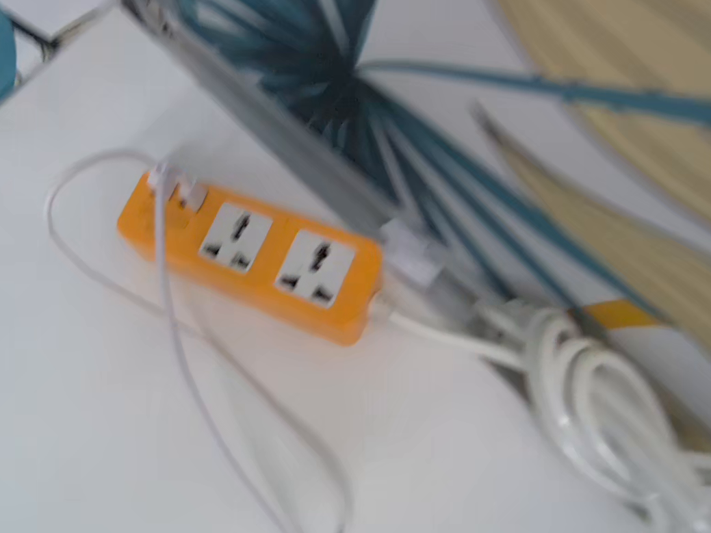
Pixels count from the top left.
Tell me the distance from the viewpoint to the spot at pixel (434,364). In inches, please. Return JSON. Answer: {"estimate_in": 10.1}
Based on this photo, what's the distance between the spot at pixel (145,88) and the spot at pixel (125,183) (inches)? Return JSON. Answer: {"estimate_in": 3.0}
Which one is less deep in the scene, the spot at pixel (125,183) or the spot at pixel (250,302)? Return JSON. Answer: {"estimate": "spot at pixel (250,302)"}
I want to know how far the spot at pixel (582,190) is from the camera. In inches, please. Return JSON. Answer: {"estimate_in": 8.3}
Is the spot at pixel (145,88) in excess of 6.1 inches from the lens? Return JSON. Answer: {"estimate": true}
